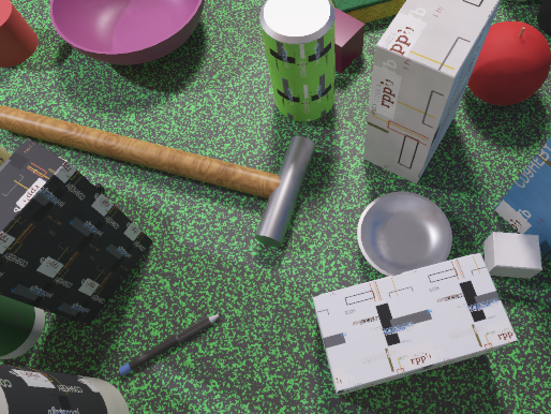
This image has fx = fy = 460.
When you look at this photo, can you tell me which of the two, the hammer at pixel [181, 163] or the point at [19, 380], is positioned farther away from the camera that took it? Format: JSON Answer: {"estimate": "hammer at pixel [181, 163]"}
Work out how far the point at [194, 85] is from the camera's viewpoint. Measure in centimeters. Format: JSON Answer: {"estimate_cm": 53.2}
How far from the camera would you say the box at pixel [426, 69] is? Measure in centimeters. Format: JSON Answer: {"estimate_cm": 31.2}
